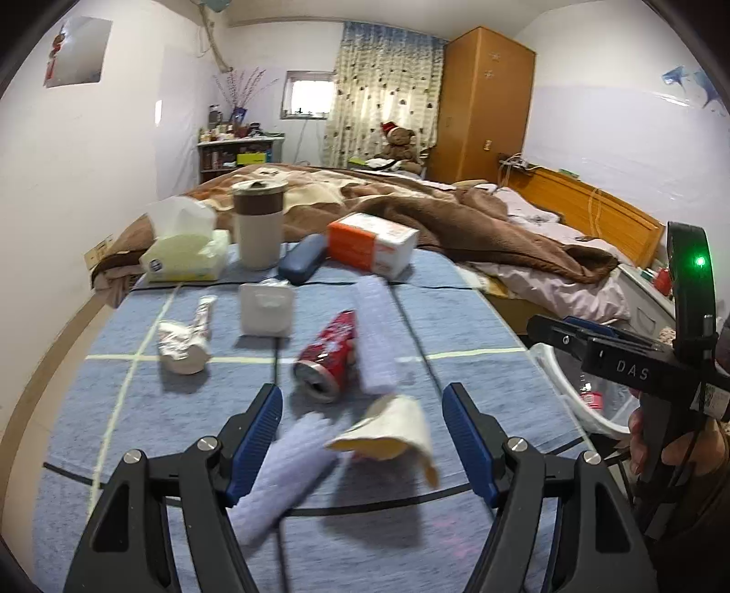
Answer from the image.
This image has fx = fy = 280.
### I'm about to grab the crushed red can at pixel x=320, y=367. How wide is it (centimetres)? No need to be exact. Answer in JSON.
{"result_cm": 4}

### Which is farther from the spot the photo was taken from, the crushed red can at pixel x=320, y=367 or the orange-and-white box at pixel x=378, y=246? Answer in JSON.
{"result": "orange-and-white box"}

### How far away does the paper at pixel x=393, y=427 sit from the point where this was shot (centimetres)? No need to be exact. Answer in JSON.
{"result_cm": 16}

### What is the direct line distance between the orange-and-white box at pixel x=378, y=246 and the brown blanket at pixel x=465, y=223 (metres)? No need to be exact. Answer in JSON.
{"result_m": 0.46}

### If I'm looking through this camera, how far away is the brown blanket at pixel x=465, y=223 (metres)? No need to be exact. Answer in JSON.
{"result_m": 0.75}

